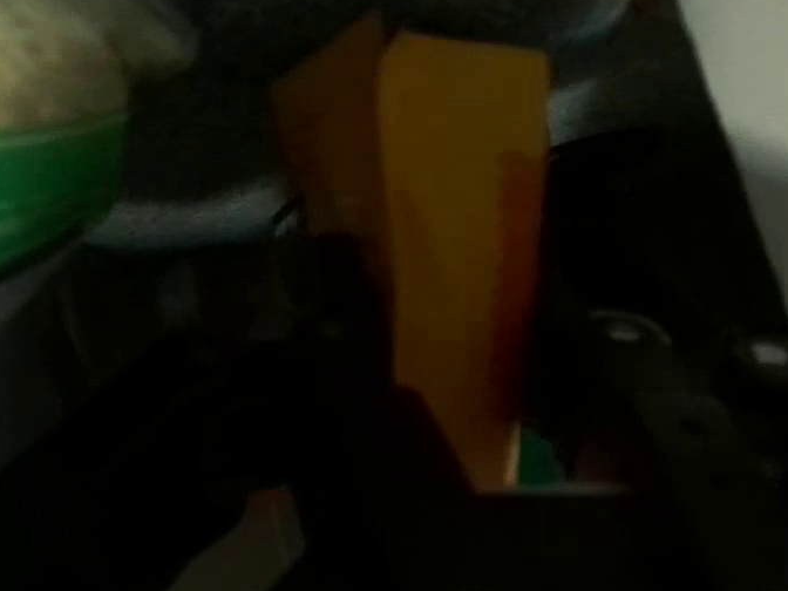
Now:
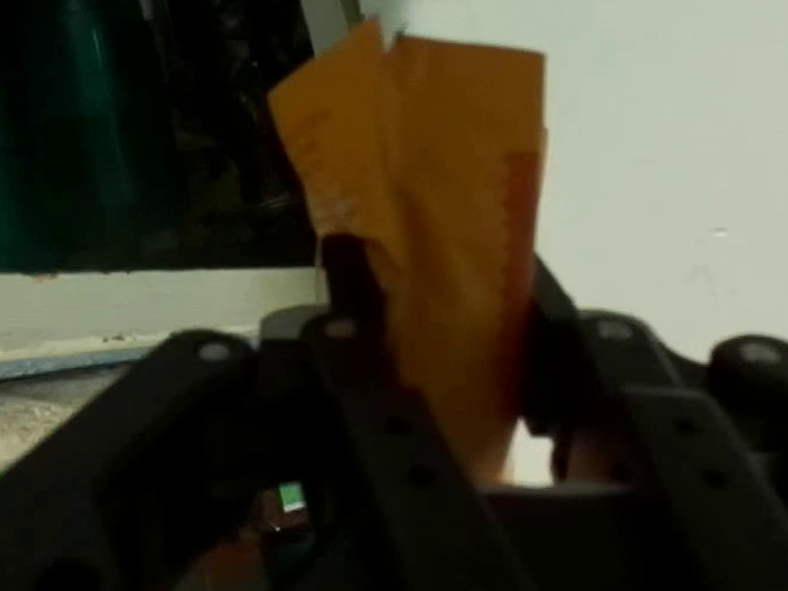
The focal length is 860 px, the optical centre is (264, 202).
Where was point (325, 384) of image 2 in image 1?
on the gripper
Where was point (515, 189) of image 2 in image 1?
moved
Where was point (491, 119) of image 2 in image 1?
moved
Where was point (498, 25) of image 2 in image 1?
out of view
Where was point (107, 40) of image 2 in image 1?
out of view
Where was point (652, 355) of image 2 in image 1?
on the gripper
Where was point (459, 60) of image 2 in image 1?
moved
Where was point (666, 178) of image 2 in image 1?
out of view
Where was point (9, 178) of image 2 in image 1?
out of view
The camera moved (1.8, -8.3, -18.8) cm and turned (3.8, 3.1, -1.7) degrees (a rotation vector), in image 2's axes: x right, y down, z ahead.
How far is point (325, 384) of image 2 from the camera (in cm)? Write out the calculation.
In image 1: it moves with the camera, so can't triangulate
Estimated depth ≈ 10.8 cm
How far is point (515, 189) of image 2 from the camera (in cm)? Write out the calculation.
In image 1: it moved, so can't triangulate
Estimated depth ≈ 14.5 cm
